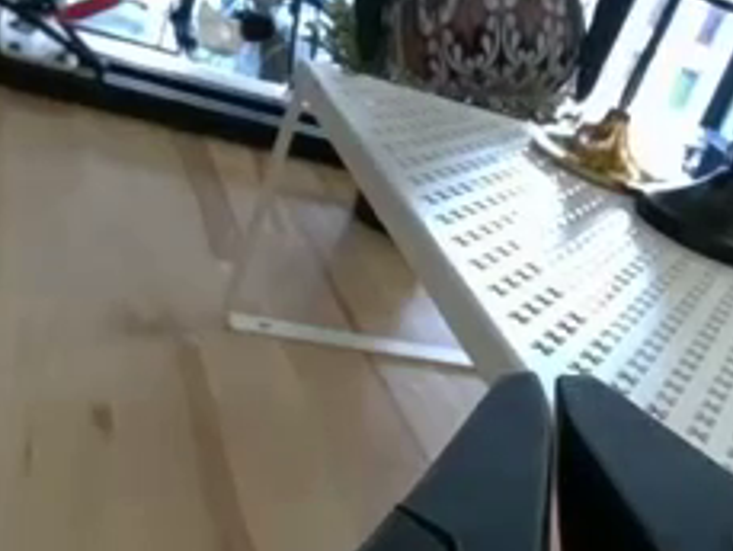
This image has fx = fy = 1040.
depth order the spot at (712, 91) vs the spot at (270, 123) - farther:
the spot at (712, 91)
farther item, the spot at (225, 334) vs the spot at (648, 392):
the spot at (225, 334)
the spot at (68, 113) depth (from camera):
69.1 cm
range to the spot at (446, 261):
30.5 cm
